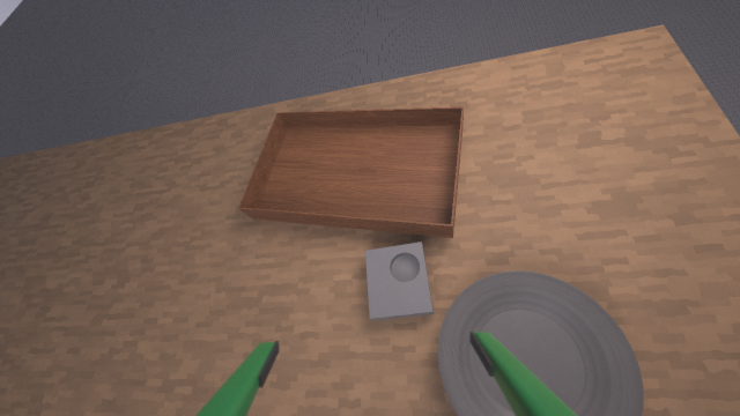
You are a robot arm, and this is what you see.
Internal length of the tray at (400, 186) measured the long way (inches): 12.8
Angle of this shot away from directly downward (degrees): 30
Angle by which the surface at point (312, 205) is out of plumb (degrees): 90
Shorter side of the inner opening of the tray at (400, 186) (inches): 7.6
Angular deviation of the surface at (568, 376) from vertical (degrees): 90
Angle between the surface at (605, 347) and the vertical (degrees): 59
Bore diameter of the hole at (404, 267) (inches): 1.5
